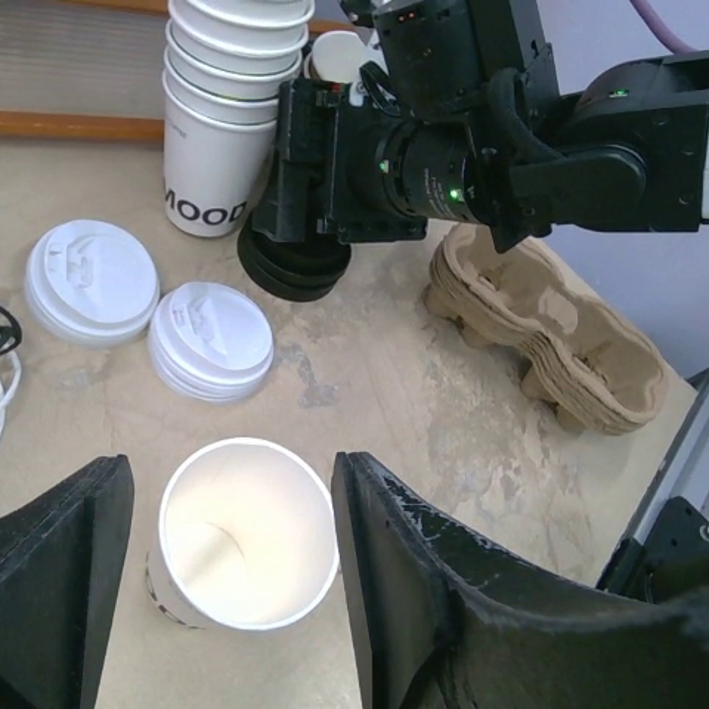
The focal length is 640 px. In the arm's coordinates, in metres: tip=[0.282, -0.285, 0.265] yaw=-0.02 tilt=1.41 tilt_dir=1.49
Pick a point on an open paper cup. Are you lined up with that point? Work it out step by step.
Open paper cup: at (245, 539)
Where the gripper would land if it went straight down: (102, 640)
Error right in the image ~ 0.077 m
Error up in the image ~ 0.060 m
Image right, in the arm's axes = (cos(yaw), sin(yaw)) = (cos(-0.02), sin(-0.02)) = (1.000, -0.020)
Image up, in the arm's axes = (-sin(yaw), cos(yaw)) = (0.020, 1.000)
Move = error right * image right + error up * image up = 0.077 * (1.000, -0.020) + 0.060 * (0.020, 1.000) = (0.078, 0.058) m
Goal = tip + move = (0.282, -0.285) + (0.078, 0.058) = (0.360, -0.227) m
Length of the move = sqrt(0.078**2 + 0.058**2) = 0.097 m
Lined up (within 0.02 m)? 0.097 >= 0.02, so no
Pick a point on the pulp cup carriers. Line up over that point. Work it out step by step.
Pulp cup carriers: at (541, 325)
Where the gripper would land if it went straight down: (102, 640)
Error right in the image ~ 0.297 m
Error up in the image ~ 0.233 m
Image right, in the arm's axes = (cos(yaw), sin(yaw)) = (cos(-0.02), sin(-0.02)) = (1.000, -0.020)
Image up, in the arm's axes = (-sin(yaw), cos(yaw)) = (0.020, 1.000)
Move = error right * image right + error up * image up = 0.297 * (1.000, -0.020) + 0.233 * (0.020, 1.000) = (0.302, 0.227) m
Goal = tip + move = (0.282, -0.285) + (0.302, 0.227) = (0.584, -0.058) m
Length of the move = sqrt(0.302**2 + 0.227**2) = 0.378 m
Lined up to begin with (within 0.02 m)? 0.378 >= 0.02, so no
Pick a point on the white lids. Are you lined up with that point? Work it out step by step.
White lids: at (90, 281)
Where the gripper would land if it went straight down: (102, 640)
Error right in the image ~ -0.041 m
Error up in the image ~ 0.213 m
Image right, in the arm's axes = (cos(yaw), sin(yaw)) = (cos(-0.02), sin(-0.02)) = (1.000, -0.020)
Image up, in the arm's axes = (-sin(yaw), cos(yaw)) = (0.020, 1.000)
Move = error right * image right + error up * image up = -0.041 * (1.000, -0.020) + 0.213 * (0.020, 1.000) = (-0.037, 0.214) m
Goal = tip + move = (0.282, -0.285) + (-0.037, 0.214) = (0.245, -0.071) m
Length of the move = sqrt((-0.037)**2 + 0.214**2) = 0.217 m
Lined up (within 0.02 m)? 0.217 >= 0.02, so no
